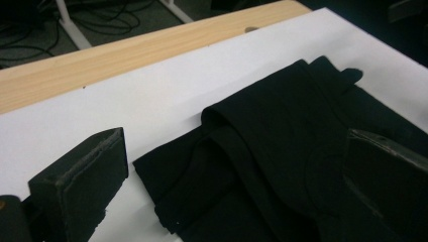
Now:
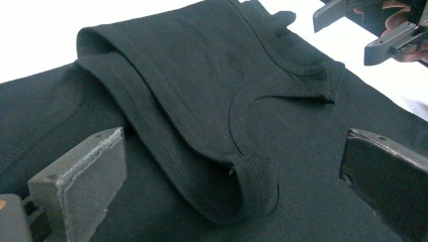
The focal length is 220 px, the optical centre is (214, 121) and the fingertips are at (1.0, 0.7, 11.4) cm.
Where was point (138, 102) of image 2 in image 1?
[245, 164]
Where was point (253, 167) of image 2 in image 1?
[329, 225]
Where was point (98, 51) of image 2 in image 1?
[217, 126]
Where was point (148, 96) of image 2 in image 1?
[250, 158]
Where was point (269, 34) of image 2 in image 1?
[336, 96]
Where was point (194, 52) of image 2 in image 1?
[278, 120]
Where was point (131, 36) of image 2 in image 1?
[237, 112]
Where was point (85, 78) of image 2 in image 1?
[210, 145]
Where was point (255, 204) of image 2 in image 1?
out of view
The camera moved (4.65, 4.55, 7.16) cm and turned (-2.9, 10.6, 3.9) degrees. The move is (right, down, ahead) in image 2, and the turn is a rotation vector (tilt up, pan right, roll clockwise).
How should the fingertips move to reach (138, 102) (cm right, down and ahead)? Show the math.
Match in image 1: (245, 164)
Lens distortion: small
With the camera's turn undone = (245, 164) rotated by (2.9, -10.6, -3.9) degrees = (206, 151)
Shift in x = 206 − 138 = 68 px
Pixels from centre = 206 − 214 = -8 px
Depth = (focal length × move right − pixels from centre × move ahead) ÷ shift = (220 × 4.65 − (-8) × 7.16) ÷ 68 = (1023 − (-57.28)) ÷ 68 = 1080.28 ÷ 68 = 15.9 cm
Right of the camera = (x − centre x) × depth ÷ focal length = (138 − 214) × 15.9 ÷ 220 = -5.5 cm
Down from the camera = (y − centre y) × depth ÷ focal length = (102 − 121) × 15.9 ÷ 220 = -1.4 cm
Offset = (right, down, depth) − fingertips = (-5.5, -1.4, 15.9) − (1.0, 0.7, 11.4) = (-6.5, -2.1, 4.5) cm
Would closing now pinch that exact spot? no
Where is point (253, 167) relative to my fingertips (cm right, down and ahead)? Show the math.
Match in image 1: (329, 225)
Lens distortion: small, but there's too little parallax to triangulate reliably
Estimated depth ≈ 15.9 cm
Right of the camera = (x − centre x) × depth ÷ focal length = (253 − 214) × 15.9 ÷ 220 = 2.8 cm
Down from the camera = (y − centre y) × depth ÷ focal length = (167 − 121) × 15.9 ÷ 220 = 3.3 cm
Offset = (right, down, depth) − fingertips = (2.8, 3.3, 15.9) − (1.0, 0.7, 11.4) = (1.8, 2.6, 4.5) cm
Would closing now pinch that exact spot? no
